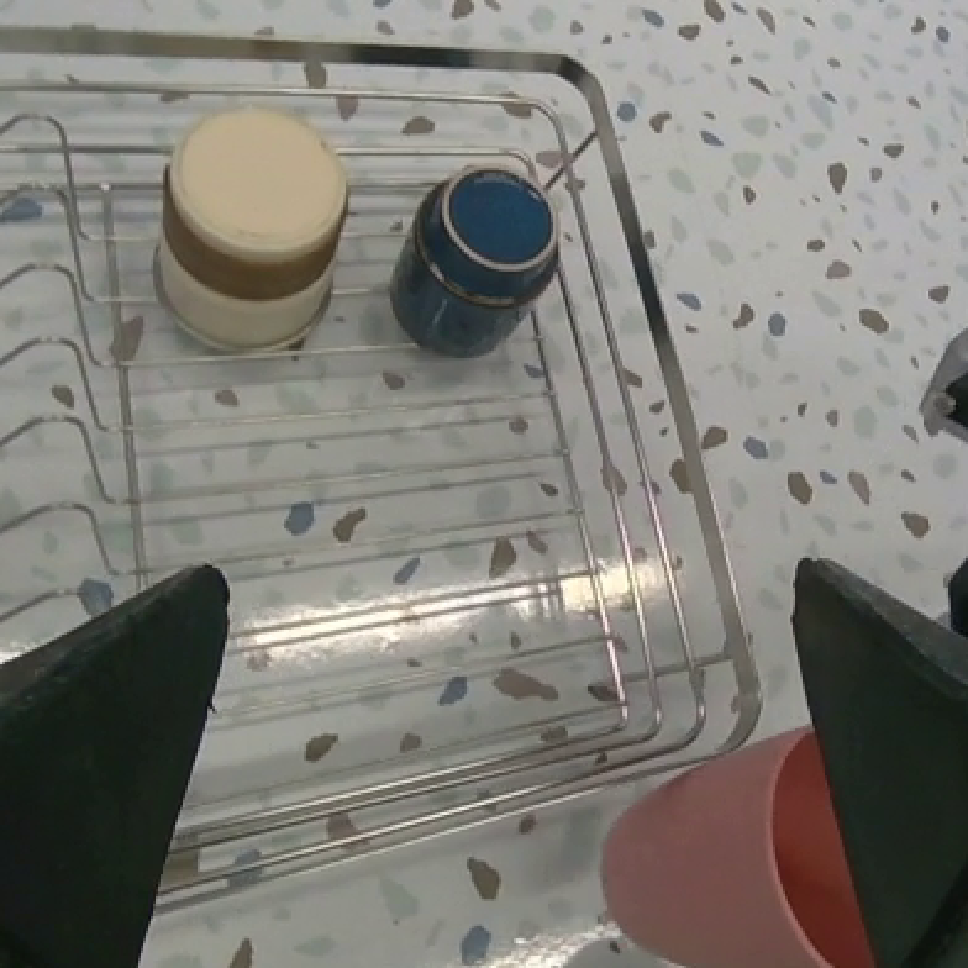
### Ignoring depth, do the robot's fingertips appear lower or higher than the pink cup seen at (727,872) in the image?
In the image, the robot's fingertips appear higher than the pink cup seen at (727,872).

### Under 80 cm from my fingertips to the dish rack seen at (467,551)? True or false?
true

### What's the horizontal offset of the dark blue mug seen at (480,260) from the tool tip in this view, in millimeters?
It comes to 24 mm to the left.

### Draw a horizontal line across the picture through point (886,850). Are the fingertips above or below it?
The fingertips appear above point (886,850) in the picture.

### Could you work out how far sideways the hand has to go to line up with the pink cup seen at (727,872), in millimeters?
Roughly 57 mm to the right.

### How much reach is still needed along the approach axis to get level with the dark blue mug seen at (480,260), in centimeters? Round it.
22 cm more.

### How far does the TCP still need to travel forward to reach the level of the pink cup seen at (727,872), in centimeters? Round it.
Close to 1 cm.

